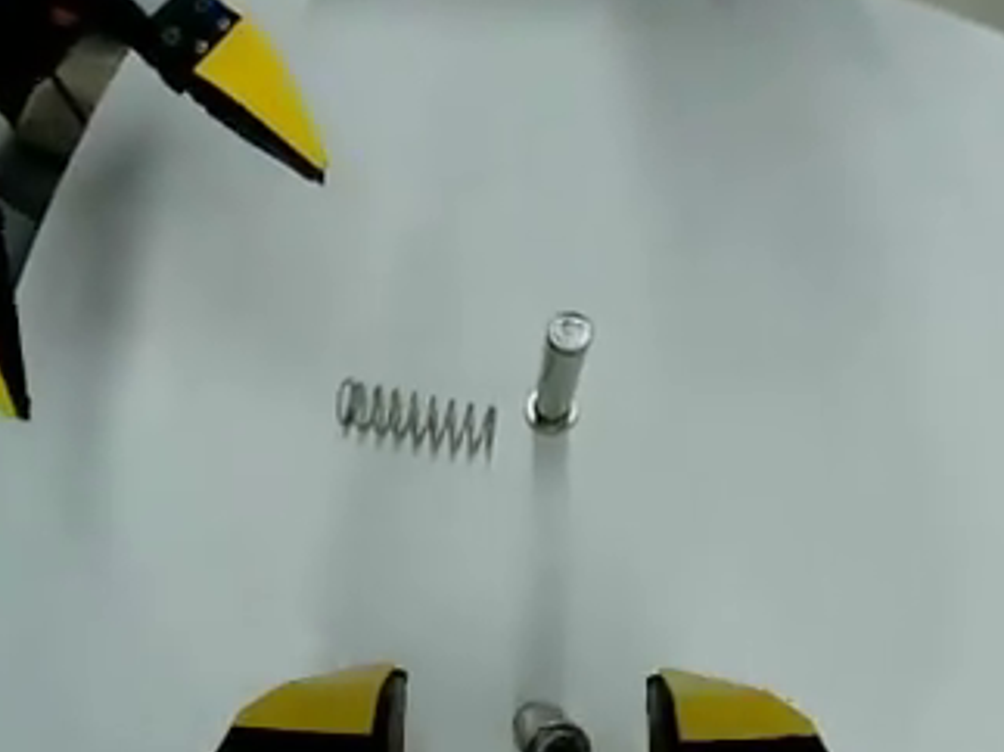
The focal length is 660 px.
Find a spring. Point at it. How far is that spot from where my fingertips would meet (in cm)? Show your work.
Where the fingertips would meet: at (533, 694), depth ≈ 12.5 cm
Spring: at (380, 411), depth ≈ 21.8 cm
Forward = object depth - fingertip depth = 21.8 - 12.5 = 9.3 cm
Right of the fingertips ≈ -4.9 cm
Down from the fingertips ≈ -5.6 cm
Straight-line distance = √(forward² + right² + down²) = √(9.3² + (-4.9)² + (-5.6)²) = 11.9 cm
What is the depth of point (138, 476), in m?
0.205
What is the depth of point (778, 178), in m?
0.269
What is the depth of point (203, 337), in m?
0.226
